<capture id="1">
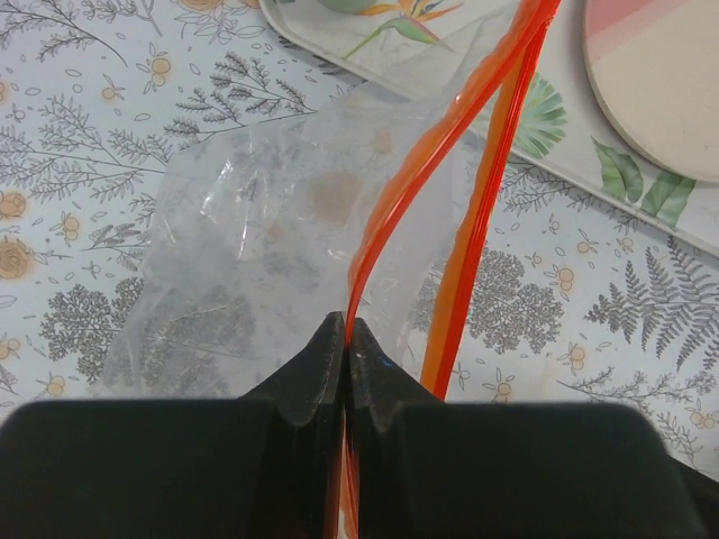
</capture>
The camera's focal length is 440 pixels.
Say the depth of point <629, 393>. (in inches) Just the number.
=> 12.9
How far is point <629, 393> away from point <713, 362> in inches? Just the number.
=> 2.7
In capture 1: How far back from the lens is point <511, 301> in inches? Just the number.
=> 12.7
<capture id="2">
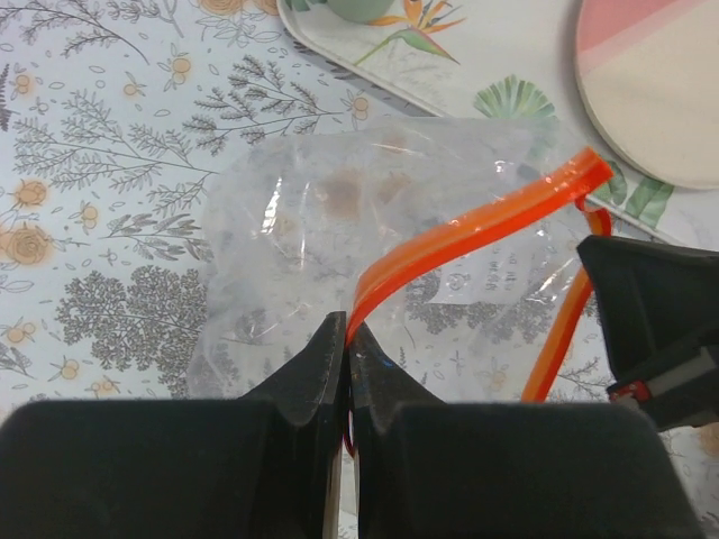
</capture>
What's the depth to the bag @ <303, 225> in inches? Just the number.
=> 13.3
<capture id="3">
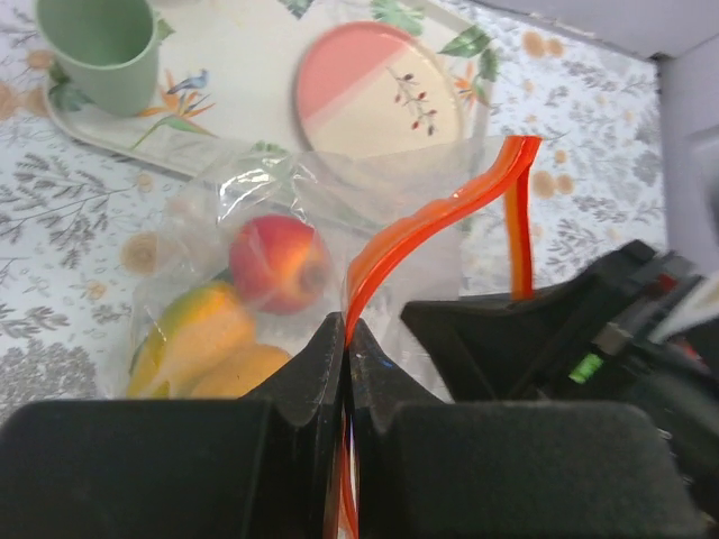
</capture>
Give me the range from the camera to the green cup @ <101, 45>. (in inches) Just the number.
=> 14.4
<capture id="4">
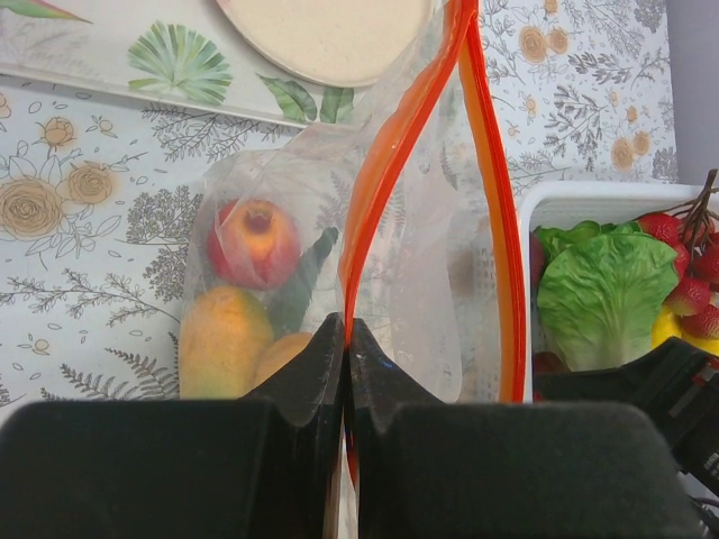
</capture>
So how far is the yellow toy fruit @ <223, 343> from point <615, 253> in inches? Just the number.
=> 13.3
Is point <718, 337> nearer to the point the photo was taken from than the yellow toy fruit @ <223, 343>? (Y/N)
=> N
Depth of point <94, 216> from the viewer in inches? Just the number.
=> 12.1
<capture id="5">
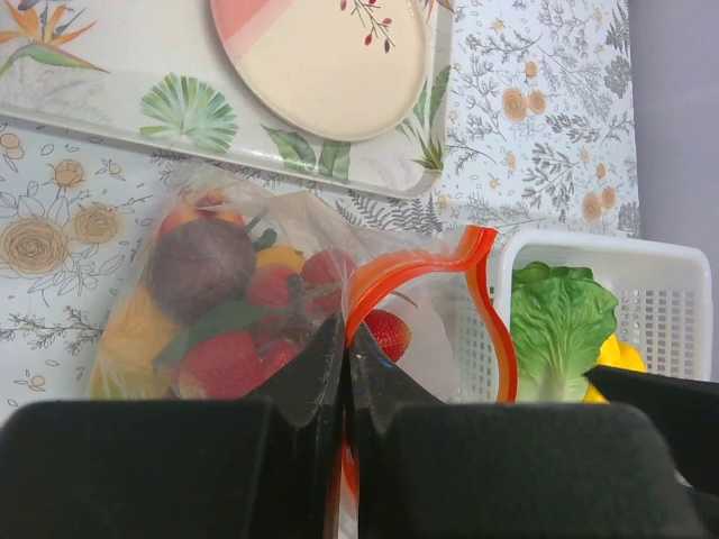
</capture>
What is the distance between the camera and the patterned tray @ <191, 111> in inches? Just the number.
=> 13.4
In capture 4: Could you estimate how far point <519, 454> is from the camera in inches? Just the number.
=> 1.2
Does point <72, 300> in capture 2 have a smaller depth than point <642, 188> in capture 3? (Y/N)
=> Y
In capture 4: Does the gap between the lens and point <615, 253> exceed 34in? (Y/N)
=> N
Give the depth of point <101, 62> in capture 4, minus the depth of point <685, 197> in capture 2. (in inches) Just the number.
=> -1.8
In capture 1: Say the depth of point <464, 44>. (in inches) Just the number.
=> 12.2
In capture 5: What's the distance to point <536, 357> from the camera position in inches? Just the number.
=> 16.2
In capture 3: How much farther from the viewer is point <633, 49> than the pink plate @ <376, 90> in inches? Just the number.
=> 8.1
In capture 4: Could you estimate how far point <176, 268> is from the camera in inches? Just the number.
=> 13.0
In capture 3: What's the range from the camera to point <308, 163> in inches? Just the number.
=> 18.1
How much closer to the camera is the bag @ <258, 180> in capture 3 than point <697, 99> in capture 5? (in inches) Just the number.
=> 6.1
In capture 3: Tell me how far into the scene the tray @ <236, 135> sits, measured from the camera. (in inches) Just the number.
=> 17.3
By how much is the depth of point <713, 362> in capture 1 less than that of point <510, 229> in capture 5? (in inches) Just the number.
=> 7.2
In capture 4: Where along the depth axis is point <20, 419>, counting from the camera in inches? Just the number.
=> 1.3
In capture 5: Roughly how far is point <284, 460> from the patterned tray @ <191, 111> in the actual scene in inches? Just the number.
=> 13.8
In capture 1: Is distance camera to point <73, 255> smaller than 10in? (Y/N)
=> N
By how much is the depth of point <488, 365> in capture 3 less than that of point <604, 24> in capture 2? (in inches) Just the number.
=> 5.1
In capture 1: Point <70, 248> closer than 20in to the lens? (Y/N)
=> Y
